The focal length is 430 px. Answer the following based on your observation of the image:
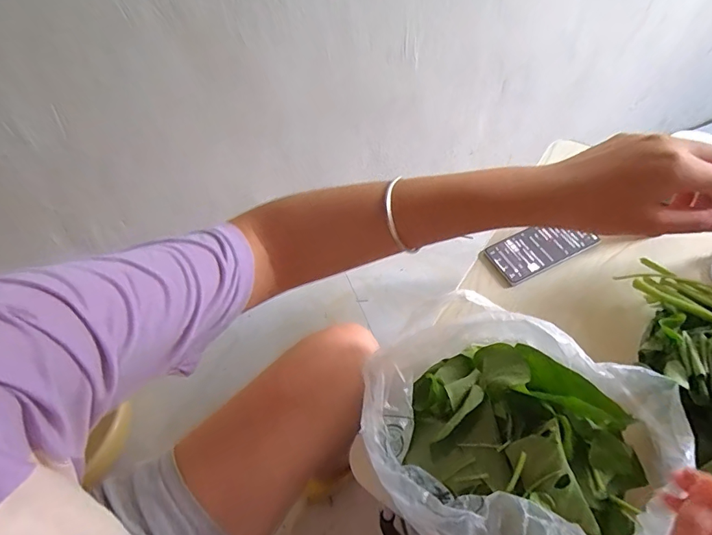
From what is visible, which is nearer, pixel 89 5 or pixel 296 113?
pixel 89 5

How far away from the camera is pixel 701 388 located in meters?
0.408

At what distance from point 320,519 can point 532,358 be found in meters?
0.612

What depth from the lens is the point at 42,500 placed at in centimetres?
21.1

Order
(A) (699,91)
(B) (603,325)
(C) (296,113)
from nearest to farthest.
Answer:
(B) (603,325)
(C) (296,113)
(A) (699,91)

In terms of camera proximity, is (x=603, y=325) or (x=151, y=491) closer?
(x=151, y=491)

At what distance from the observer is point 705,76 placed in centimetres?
124.2

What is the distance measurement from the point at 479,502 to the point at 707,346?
0.305 metres

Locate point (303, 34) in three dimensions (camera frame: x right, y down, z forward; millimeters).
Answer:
(-98, -439, 801)

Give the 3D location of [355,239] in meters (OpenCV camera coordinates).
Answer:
(-0.001, -0.024, 0.368)

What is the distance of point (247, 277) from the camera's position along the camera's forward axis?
0.336 meters

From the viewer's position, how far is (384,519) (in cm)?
64.2

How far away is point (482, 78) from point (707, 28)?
0.653m

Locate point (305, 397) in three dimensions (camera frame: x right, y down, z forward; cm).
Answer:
(-6.0, 15.2, 49.8)

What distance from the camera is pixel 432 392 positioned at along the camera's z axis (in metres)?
0.451

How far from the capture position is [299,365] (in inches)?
19.76

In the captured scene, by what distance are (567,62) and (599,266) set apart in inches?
24.97

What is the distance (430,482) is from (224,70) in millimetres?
782

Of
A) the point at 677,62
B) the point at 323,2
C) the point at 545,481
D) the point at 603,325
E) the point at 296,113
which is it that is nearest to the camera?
the point at 545,481

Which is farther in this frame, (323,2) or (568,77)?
(568,77)

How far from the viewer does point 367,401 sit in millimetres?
401

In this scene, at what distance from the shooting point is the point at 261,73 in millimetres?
850

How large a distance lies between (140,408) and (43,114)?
60.8cm
